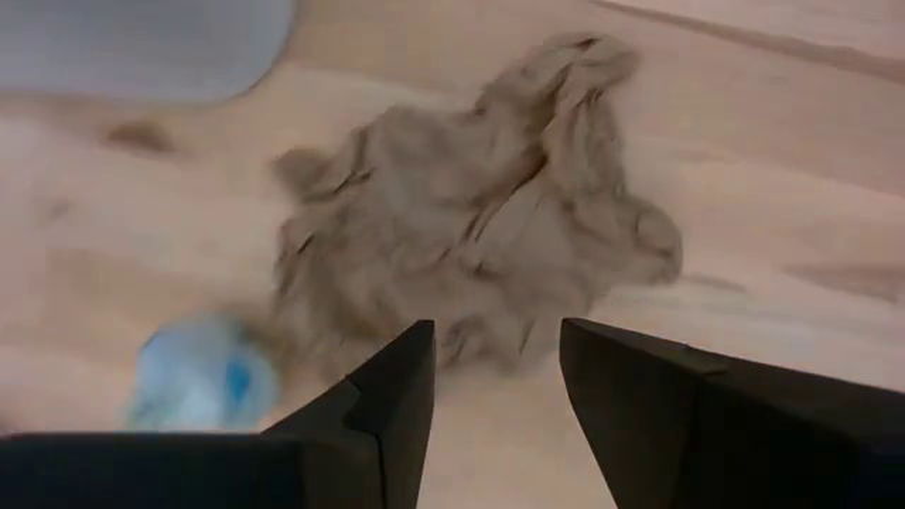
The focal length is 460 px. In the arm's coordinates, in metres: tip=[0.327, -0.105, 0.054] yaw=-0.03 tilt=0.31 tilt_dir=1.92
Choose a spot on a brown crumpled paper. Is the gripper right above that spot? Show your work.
Brown crumpled paper: at (481, 212)
Spot straight below the gripper: (503, 297)
Offset right in the picture: about -0.009 m
Offset up in the picture: about 0.030 m
Picture right, in the arm's axes = (cos(yaw), sin(yaw)) = (cos(-0.03), sin(-0.03)) = (1.000, -0.030)
Picture up, in the arm's axes = (-sin(yaw), cos(yaw)) = (0.030, 1.000)
Move = offset right * picture right + offset up * picture up = -0.009 * (1.000, -0.030) + 0.030 * (0.030, 1.000) = (-0.008, 0.030) m
Goal = tip + move = (0.327, -0.105) + (-0.008, 0.030) = (0.319, -0.075) m
Distance to move = sqrt((-0.008)^2 + 0.030^2) = 0.031 m
Lined up (within 0.02 m)? 0.031 >= 0.02, so no
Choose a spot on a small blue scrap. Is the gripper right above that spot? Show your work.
Small blue scrap: at (205, 371)
Spot straight below the gripper: (503, 297)
Offset right in the picture: about -0.097 m
Offset up in the picture: about -0.023 m
Picture right, in the arm's axes = (cos(yaw), sin(yaw)) = (cos(-0.03), sin(-0.03)) = (1.000, -0.030)
Picture up, in the arm's axes = (-sin(yaw), cos(yaw)) = (0.030, 1.000)
Move = offset right * picture right + offset up * picture up = -0.097 * (1.000, -0.030) + (-0.023) * (0.030, 1.000) = (-0.098, -0.020) m
Goal = tip + move = (0.327, -0.105) + (-0.098, -0.020) = (0.229, -0.125) m
Distance to move = sqrt((-0.098)^2 + (-0.020)^2) = 0.100 m
Lined up (within 0.02 m)? 0.100 >= 0.02, so no
